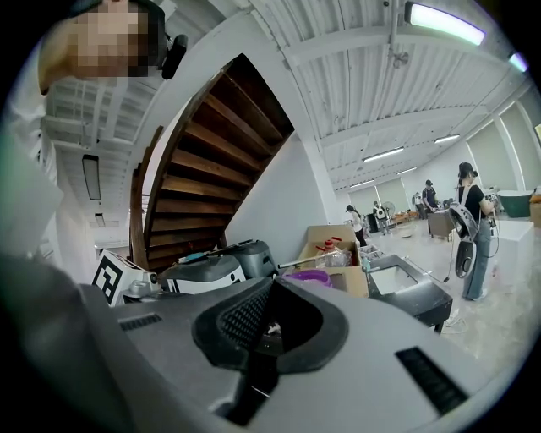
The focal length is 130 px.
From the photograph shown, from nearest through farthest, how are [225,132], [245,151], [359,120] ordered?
[225,132]
[245,151]
[359,120]

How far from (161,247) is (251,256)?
4.372ft

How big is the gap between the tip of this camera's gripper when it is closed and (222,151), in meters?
1.414

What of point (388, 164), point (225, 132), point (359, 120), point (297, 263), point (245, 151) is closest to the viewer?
point (297, 263)

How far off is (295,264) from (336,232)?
743mm

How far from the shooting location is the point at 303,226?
169.8cm

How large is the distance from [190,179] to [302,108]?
1.460m

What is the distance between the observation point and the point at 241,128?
3.774 ft

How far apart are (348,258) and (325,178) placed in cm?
142.9

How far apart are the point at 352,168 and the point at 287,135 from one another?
9.231 feet

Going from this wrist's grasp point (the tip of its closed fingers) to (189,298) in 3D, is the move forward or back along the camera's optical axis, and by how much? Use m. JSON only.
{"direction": "back", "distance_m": 0.053}

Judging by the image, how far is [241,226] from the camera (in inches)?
80.73

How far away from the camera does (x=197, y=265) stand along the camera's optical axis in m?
0.765

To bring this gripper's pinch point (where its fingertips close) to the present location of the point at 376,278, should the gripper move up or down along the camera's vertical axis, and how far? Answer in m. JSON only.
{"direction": "down", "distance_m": 0.488}

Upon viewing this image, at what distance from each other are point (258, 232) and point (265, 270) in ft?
2.136

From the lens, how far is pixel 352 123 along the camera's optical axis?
1.765m

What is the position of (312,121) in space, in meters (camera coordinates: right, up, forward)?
(0.492, 1.221, 1.406)

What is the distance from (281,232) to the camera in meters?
1.807

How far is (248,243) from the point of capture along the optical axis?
58.89 inches

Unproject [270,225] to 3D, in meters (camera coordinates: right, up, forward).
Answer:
(-0.061, -0.142, 1.863)

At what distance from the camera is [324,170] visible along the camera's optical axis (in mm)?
2166

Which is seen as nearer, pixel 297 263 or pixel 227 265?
pixel 227 265

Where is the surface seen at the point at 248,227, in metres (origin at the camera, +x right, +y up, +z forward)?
(-0.400, -0.181, 1.999)

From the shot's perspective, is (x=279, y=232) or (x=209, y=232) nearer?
(x=279, y=232)

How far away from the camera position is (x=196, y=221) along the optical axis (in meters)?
1.638

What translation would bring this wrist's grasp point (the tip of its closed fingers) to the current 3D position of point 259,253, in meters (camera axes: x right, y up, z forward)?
(-0.160, -0.385, 1.347)

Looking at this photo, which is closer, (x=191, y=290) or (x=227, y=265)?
(x=191, y=290)
